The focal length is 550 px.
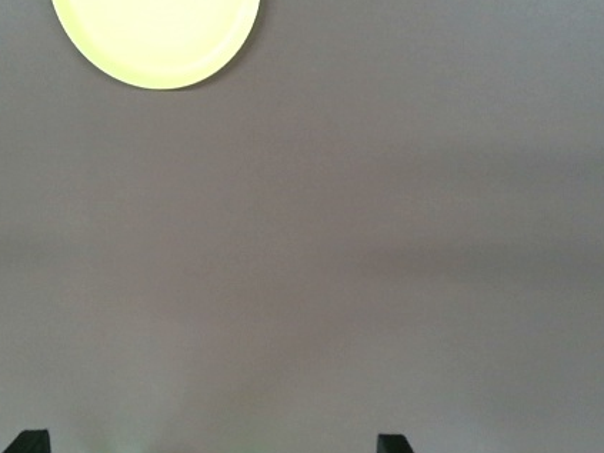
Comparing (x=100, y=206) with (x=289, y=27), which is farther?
(x=100, y=206)

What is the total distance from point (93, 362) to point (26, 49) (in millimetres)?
350

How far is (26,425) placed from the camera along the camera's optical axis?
653 millimetres

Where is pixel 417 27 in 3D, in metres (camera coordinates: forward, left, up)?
(0.525, -0.105, 0.183)

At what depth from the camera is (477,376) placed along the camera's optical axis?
0.673 metres

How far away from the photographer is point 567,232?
61.3 cm

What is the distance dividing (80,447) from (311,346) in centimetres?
32.7

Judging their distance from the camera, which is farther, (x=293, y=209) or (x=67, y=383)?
(x=67, y=383)

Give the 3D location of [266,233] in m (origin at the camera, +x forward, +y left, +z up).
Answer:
(0.586, 0.039, -0.008)

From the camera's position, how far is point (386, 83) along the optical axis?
0.540 m

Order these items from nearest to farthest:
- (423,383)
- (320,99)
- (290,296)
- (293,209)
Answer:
(320,99)
(293,209)
(290,296)
(423,383)

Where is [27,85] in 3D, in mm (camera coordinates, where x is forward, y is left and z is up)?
(512, 263, 136)

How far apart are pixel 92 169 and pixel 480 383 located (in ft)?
1.676

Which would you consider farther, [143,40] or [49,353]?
[49,353]

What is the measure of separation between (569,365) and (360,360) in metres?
0.250

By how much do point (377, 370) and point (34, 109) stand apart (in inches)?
18.57

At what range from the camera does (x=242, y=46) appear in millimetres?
517

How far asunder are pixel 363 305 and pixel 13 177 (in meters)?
0.397

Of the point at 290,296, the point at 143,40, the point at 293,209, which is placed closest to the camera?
the point at 143,40

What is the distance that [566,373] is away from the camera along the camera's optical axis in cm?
68.1

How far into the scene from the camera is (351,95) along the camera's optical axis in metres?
0.542

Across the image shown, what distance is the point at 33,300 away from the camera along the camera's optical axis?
593 millimetres

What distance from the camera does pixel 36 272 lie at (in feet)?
1.906
